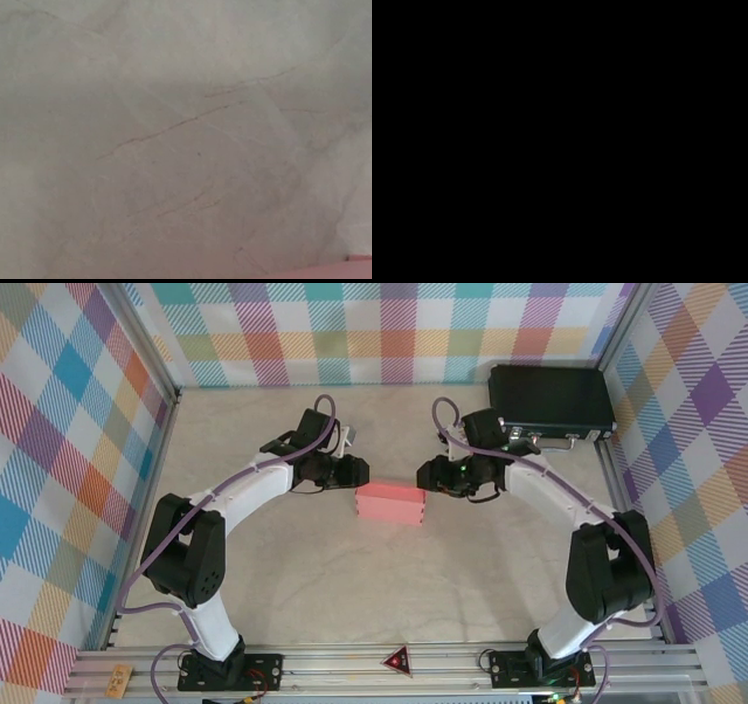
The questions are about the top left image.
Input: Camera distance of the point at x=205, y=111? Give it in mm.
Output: Looks like 222 millimeters.
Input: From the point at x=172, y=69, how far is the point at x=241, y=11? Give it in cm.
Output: Roughly 4.6 centimeters in a straight line.
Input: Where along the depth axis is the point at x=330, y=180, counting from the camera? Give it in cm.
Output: It's about 24.9 centimeters away.
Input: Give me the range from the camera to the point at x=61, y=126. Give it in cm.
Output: Looks like 19.2 centimeters.
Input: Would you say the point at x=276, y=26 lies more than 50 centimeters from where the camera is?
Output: Nope
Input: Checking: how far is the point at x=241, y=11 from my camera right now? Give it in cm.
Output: Somewhere near 23.8 centimeters.
